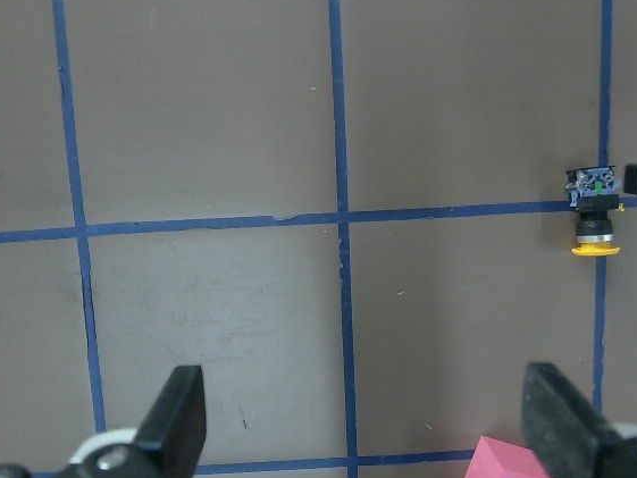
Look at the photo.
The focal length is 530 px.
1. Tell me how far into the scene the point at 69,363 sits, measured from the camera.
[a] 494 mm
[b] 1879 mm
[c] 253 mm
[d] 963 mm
a
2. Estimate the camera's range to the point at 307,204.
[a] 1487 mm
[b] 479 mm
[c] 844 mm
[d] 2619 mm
b
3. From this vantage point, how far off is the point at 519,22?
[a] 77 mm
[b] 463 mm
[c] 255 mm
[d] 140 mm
b
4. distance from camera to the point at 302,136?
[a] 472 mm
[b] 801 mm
a
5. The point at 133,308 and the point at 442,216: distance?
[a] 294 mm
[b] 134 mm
a
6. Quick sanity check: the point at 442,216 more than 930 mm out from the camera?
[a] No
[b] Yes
a
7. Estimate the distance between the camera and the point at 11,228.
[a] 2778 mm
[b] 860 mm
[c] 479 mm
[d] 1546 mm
c
